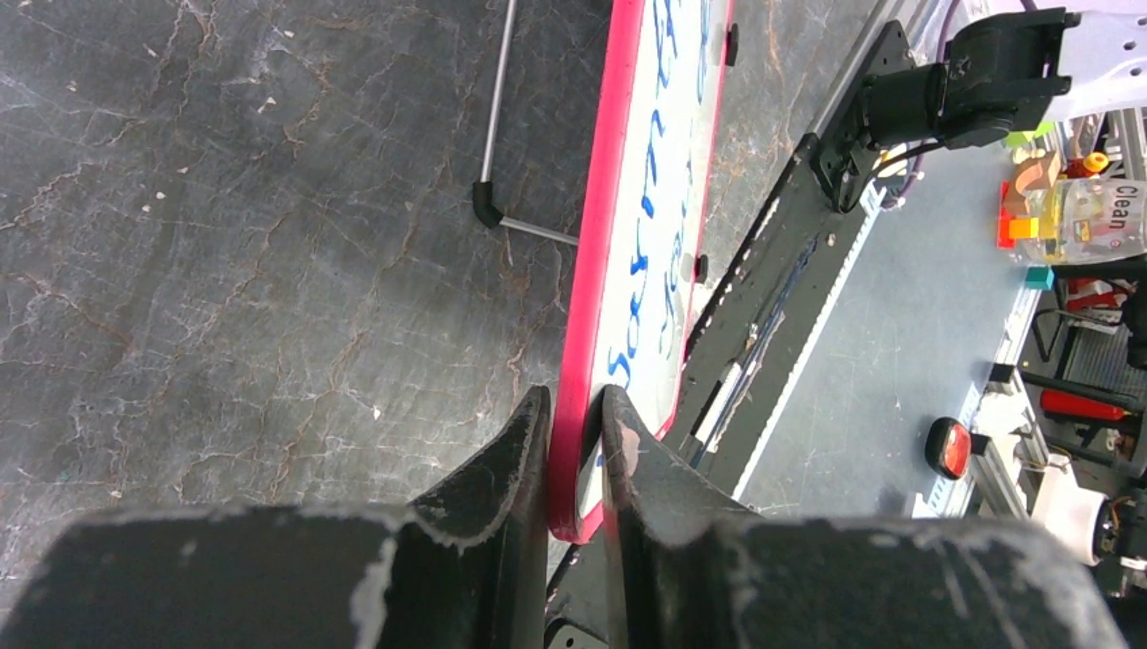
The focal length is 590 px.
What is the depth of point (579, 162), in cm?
35.7
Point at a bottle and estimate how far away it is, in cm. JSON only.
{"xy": [1089, 210], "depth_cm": 75.6}
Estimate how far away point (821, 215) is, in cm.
51.6
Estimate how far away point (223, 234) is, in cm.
24.9
